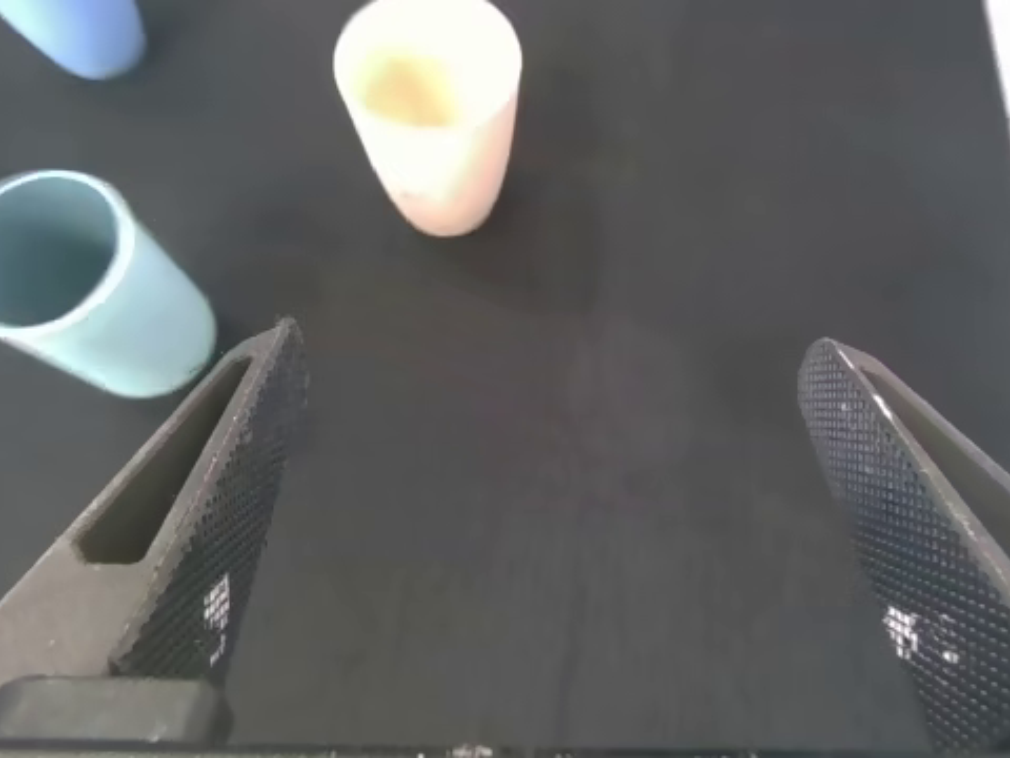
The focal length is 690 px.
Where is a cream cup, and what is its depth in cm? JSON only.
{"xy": [432, 133], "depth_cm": 27.8}
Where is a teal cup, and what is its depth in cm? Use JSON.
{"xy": [68, 283], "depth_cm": 32.2}
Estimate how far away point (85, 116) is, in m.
0.403
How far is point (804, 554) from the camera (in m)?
0.320
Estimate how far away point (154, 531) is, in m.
0.089
